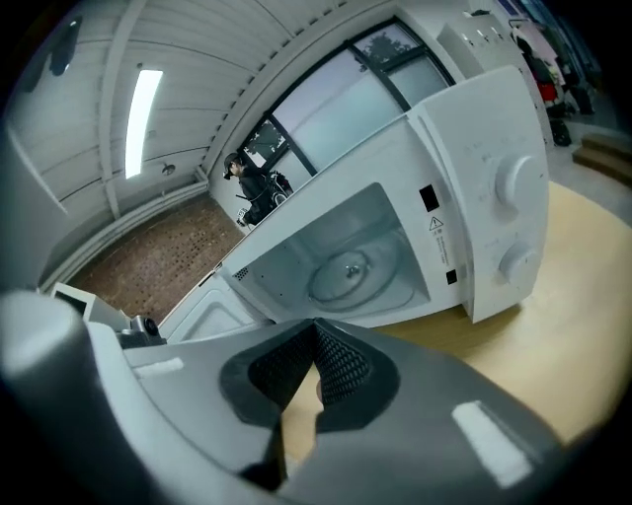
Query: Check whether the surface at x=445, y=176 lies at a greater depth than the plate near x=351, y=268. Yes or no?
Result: No.
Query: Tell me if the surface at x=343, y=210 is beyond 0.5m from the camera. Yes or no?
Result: No.
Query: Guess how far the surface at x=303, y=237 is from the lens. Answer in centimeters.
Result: About 46.6cm.
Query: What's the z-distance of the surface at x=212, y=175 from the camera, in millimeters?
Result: About 2342mm.
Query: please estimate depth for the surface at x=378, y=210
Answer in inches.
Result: About 14.3in.
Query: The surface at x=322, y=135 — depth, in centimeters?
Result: About 188.6cm.
